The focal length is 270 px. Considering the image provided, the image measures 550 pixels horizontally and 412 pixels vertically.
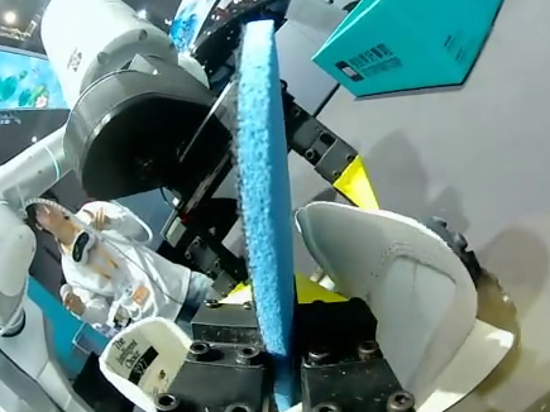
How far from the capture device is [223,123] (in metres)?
0.146

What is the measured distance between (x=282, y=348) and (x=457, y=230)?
0.172 m

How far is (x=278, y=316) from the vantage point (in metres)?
0.063

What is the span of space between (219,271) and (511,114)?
0.902ft

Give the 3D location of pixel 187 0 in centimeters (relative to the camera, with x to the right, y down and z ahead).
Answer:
(-187.9, -418.1, 413.8)

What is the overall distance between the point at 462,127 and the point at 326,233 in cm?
21.8

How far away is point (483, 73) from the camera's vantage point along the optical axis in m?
0.209

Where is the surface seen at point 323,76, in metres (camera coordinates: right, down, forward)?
(0.467, -1.260, 2.375)

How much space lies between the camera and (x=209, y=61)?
2.335 meters

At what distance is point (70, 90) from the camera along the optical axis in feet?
0.488

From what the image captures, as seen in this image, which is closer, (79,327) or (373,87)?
(373,87)

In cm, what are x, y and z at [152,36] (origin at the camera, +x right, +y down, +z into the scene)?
(-9.5, -12.6, 15.8)

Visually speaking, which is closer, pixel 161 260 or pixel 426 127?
pixel 426 127

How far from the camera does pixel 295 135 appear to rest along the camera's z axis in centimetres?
14.0

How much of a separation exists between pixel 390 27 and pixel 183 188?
0.290m

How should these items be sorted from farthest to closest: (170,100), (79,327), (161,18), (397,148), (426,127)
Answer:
(161,18)
(79,327)
(397,148)
(426,127)
(170,100)

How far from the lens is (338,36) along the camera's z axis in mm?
355

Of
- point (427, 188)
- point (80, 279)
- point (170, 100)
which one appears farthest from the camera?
point (80, 279)

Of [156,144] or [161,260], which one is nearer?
[156,144]

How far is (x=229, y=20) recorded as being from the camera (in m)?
2.125

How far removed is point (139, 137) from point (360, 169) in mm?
111

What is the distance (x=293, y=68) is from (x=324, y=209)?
2561 millimetres

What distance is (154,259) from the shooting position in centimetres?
120.5
